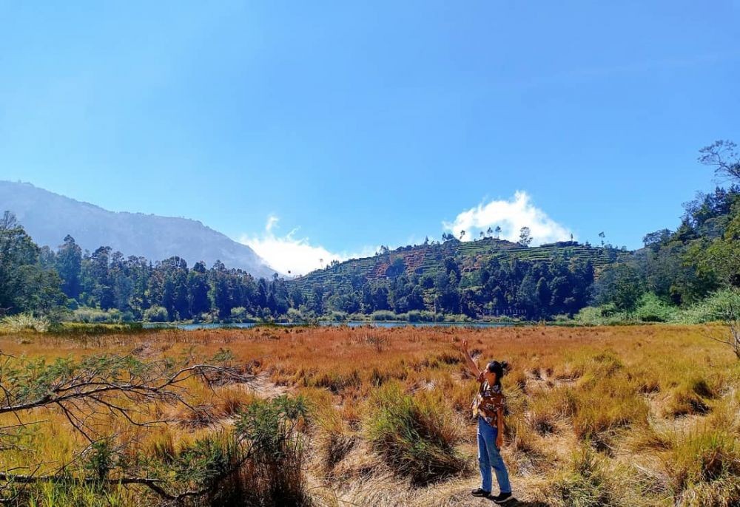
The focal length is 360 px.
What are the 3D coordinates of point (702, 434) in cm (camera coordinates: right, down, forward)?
(381, 207, 408)

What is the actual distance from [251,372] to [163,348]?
7635 mm

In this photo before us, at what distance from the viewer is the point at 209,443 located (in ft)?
13.5

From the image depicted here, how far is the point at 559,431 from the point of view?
5.72 m

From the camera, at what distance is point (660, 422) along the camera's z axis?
5.78 m

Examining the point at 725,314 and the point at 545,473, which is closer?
the point at 545,473

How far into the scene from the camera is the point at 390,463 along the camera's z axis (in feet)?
16.0

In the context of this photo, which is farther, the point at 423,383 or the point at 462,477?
the point at 423,383

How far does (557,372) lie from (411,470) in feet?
21.6

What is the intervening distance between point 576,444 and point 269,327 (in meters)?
30.4

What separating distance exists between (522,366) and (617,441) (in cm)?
543

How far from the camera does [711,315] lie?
34.1 m

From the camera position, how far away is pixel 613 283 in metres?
76.8

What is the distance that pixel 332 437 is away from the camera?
5574 mm

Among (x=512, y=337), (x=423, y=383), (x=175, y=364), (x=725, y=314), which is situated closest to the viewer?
(x=175, y=364)

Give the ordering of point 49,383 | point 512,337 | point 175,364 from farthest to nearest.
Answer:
point 512,337 → point 175,364 → point 49,383

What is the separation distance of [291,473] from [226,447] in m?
0.85

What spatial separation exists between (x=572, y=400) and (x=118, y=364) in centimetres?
692

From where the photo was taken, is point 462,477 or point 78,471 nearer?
point 78,471

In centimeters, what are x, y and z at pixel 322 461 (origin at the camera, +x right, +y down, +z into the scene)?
(-70, 304, 520)

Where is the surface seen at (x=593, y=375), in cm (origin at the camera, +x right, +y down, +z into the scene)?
(526, 287, 841)

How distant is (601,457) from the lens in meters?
4.45

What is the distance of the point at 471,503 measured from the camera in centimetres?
394
